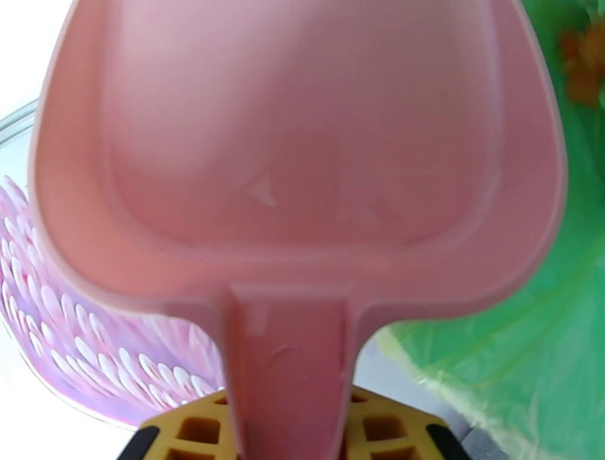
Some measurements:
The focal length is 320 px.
[INFO] distance from camera to point (401, 378) (centimeters): 36.9
[INFO] farther from camera (point (58, 374) vs point (186, 18)): point (58, 374)
[INFO] estimated depth of point (42, 335) (centimeters): 29.8
[INFO] more distant: point (46, 278) or point (411, 338): point (46, 278)
[INFO] true distance point (46, 278) to point (58, 374) (centimeters): 13.1
[INFO] point (395, 390) camera depth (centimeters): 36.8
